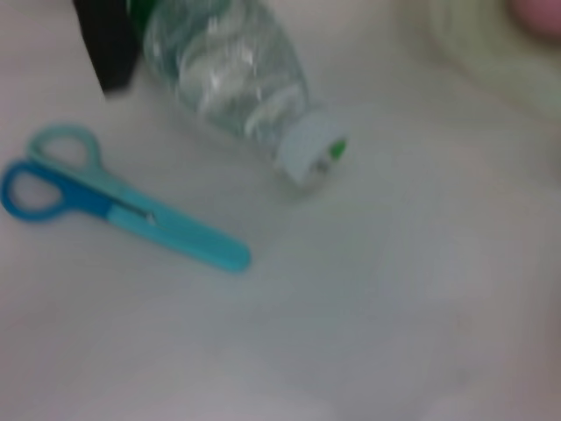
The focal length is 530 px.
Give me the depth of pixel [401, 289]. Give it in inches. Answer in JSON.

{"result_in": 10}

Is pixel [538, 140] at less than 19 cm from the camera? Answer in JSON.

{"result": false}

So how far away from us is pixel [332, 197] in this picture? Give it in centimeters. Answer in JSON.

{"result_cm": 28}

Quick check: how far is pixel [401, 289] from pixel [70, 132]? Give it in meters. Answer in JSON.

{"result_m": 0.19}

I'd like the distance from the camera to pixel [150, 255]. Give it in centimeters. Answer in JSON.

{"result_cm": 26}

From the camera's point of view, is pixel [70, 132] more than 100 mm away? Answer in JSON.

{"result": true}

